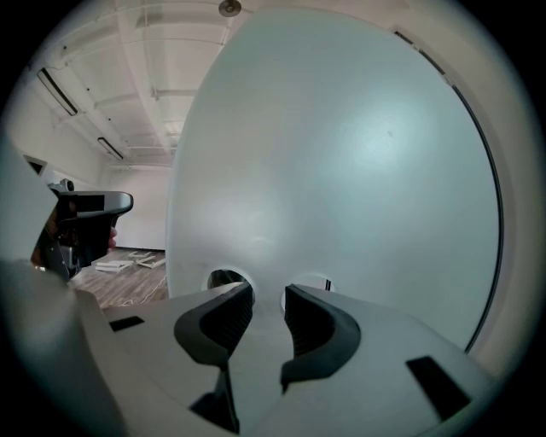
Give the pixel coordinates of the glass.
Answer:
[341, 154]

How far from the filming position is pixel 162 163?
3618 mm
